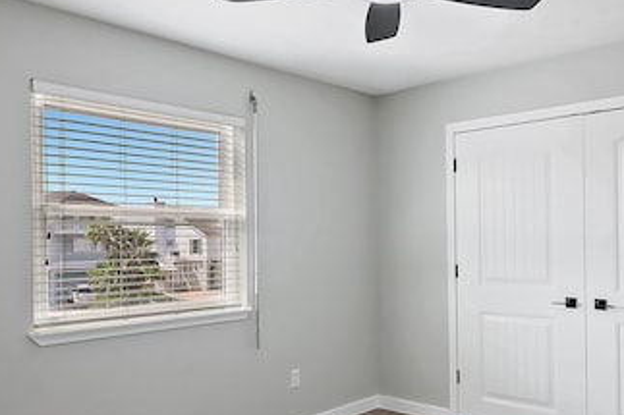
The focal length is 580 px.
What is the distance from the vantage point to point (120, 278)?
3280 mm

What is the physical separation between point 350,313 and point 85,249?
79.7 inches

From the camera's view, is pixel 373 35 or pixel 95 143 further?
pixel 95 143

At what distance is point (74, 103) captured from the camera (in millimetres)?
3183

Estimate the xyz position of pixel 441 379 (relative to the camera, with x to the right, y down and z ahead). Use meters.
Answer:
(0.98, 1.30, 4.15)

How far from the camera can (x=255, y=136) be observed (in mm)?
3912

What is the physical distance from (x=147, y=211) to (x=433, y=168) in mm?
2078

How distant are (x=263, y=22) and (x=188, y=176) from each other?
3.31ft

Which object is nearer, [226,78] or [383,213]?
[226,78]

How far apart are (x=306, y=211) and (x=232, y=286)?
30.9 inches

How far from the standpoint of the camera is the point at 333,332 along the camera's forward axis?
4.28m

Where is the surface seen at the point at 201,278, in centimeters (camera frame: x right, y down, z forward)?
(-66, 45, 363)

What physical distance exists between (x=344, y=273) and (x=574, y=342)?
1.74 metres

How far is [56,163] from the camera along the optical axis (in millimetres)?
3103

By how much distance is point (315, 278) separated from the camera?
420 centimetres

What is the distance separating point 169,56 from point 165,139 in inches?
18.8

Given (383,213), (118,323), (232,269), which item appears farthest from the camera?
(383,213)

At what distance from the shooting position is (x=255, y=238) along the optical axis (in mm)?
3849

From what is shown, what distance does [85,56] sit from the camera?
3234mm

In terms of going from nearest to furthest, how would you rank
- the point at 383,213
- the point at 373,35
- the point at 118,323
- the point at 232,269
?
the point at 373,35 → the point at 118,323 → the point at 232,269 → the point at 383,213

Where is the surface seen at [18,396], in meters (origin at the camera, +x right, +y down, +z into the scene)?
(-1.38, 0.91, 2.84)

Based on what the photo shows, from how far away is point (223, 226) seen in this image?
3756 mm

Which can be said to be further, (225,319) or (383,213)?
(383,213)
